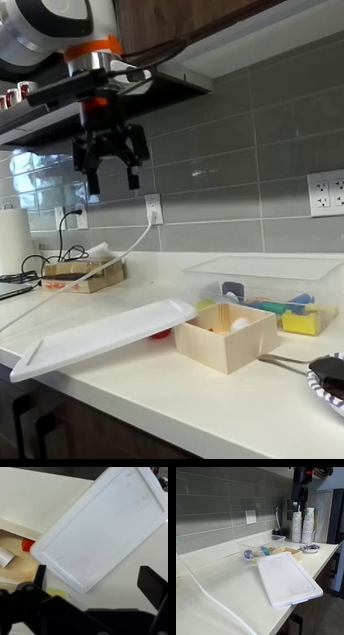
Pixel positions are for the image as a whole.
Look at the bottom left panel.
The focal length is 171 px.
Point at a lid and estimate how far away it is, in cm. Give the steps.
Location: (103, 527)
Endpoints: (52, 572), (155, 477)
Span in pixels = sqrt((155 - 52)^2 + (572 - 477)^2) = 140 px
Physical span ≈ 32.5 cm
Depth = focal length * physical span / span in pixels = 171 * 32.5 / 140 = 39.7 cm
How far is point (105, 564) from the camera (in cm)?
44.8
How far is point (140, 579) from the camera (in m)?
0.155
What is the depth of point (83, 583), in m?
0.455
